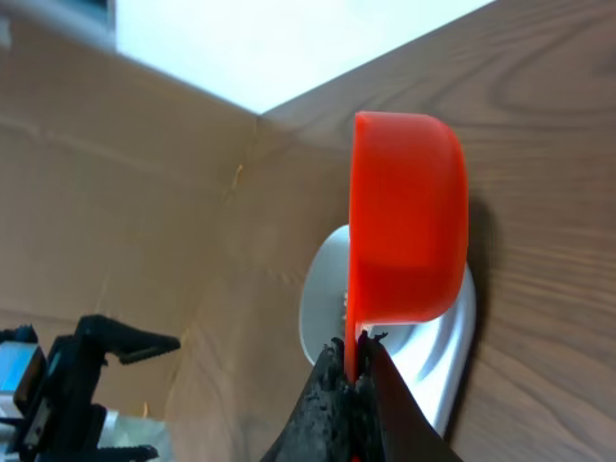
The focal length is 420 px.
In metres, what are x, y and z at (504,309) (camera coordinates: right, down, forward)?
(0.142, 0.057, 0.289)

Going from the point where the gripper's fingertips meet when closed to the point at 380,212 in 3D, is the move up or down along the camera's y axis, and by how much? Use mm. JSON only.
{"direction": "up", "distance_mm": 38}

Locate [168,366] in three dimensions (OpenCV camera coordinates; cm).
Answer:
(-34.7, 34.0, 107.6)

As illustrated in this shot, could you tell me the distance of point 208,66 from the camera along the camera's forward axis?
88.8 cm

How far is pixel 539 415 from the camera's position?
246mm

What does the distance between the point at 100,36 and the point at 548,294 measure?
102.3 cm

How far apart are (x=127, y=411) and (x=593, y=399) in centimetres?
108.4

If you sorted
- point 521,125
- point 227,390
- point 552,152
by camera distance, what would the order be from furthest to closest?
point 227,390, point 521,125, point 552,152

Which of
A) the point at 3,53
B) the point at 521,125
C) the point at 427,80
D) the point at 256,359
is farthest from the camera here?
the point at 3,53

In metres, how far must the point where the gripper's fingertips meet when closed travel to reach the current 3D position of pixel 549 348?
0.22

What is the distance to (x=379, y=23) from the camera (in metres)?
0.51

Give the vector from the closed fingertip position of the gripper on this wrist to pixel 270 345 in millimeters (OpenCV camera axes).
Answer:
(-62, 136, 530)

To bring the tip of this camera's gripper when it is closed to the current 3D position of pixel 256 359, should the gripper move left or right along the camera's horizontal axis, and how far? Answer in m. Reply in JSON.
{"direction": "left", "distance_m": 0.087}

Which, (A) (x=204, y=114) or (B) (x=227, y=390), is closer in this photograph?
(B) (x=227, y=390)

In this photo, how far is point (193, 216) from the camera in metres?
1.05

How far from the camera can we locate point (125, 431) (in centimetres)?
106.1

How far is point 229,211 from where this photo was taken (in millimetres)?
1076

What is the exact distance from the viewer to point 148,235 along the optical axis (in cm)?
102.2

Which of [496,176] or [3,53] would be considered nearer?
[496,176]

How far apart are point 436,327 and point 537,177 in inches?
5.27

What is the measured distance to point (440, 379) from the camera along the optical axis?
0.29 meters

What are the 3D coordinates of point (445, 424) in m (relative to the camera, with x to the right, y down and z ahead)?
(0.100, 0.140, 0.295)

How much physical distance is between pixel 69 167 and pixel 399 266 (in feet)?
3.36

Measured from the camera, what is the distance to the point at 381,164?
9.3 centimetres

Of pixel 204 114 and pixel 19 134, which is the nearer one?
pixel 19 134

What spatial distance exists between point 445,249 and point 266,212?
28.91 inches

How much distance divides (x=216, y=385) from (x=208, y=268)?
0.36m
